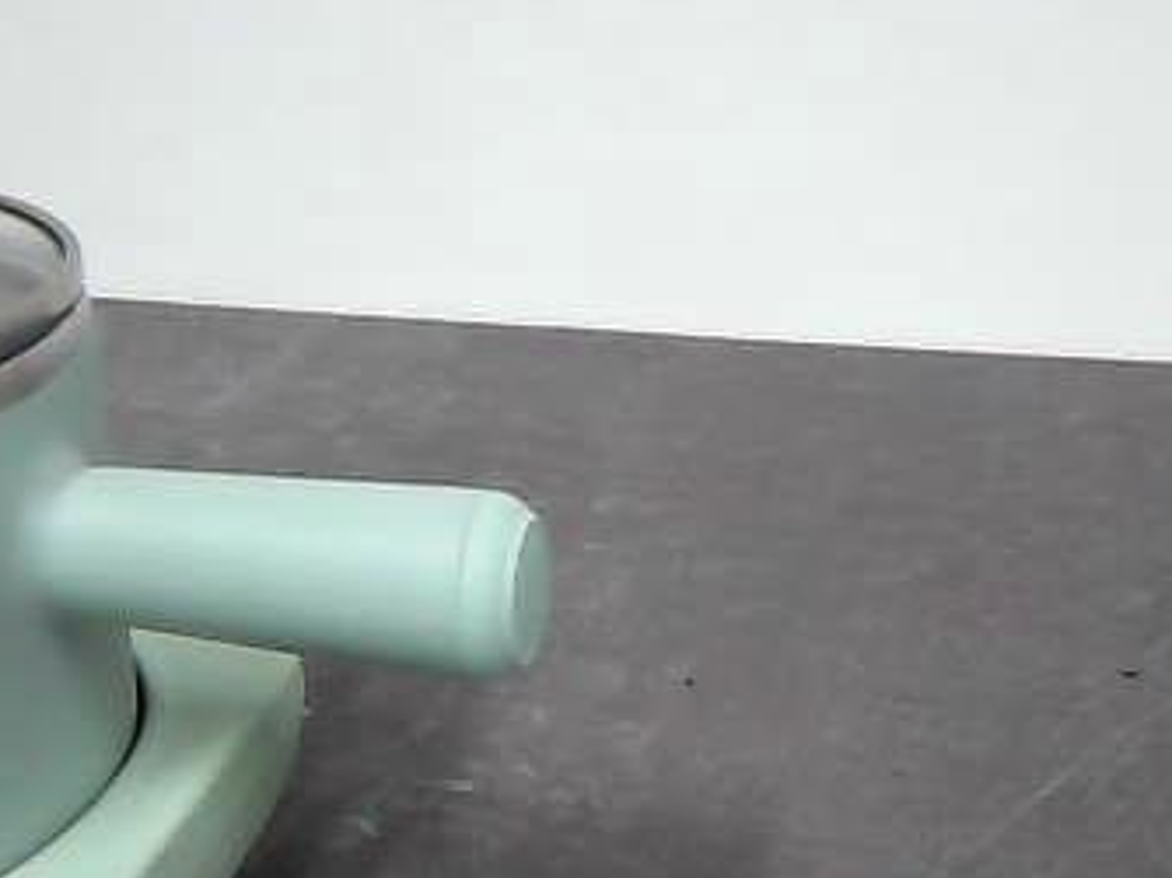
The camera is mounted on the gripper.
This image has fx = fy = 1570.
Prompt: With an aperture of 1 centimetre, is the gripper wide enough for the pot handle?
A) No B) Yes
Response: A)

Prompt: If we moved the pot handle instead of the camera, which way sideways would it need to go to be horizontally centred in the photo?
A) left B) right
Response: B)

